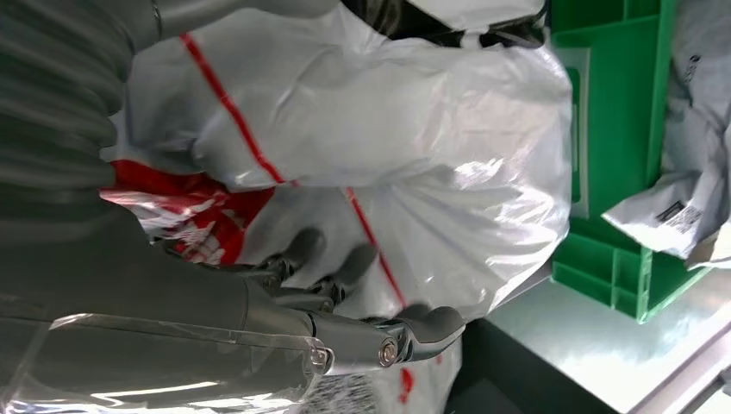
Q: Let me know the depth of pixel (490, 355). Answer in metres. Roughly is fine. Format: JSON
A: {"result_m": 0.23}
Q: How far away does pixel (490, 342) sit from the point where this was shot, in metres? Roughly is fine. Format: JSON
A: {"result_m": 0.24}
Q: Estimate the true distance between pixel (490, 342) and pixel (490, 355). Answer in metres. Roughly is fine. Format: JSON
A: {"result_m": 0.01}
